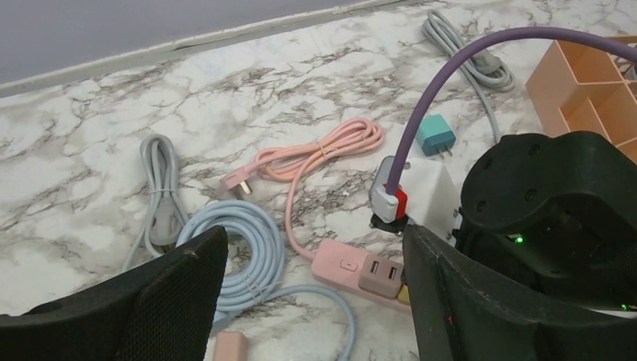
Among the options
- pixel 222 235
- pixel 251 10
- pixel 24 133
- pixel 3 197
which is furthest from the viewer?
pixel 251 10

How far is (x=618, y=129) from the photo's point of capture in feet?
1.590

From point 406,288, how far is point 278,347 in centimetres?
15.0

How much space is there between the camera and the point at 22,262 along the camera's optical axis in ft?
1.503

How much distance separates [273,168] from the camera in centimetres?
51.5

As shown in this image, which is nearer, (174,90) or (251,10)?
(174,90)

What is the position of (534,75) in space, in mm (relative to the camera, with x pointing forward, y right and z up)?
(569, 317, 153)

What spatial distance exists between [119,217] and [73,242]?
56mm

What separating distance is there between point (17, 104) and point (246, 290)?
44.1cm

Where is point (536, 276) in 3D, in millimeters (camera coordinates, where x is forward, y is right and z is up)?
(237, 134, -59)

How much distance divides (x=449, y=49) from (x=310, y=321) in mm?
448

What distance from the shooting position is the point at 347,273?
42.4 cm

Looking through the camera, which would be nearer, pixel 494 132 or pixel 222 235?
pixel 222 235

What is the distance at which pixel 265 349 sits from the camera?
41.4cm

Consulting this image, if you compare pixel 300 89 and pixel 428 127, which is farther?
pixel 300 89

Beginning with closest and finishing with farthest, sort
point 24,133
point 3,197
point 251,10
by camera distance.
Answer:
point 3,197
point 24,133
point 251,10

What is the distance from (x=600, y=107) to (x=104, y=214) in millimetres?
645

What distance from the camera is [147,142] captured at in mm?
487

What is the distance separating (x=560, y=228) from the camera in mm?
182

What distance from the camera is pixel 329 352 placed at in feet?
1.351

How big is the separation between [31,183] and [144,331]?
1.755ft

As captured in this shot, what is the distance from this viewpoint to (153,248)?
0.434 metres

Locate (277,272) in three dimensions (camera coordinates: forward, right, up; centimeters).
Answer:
(43.3, -4.5, -9.9)
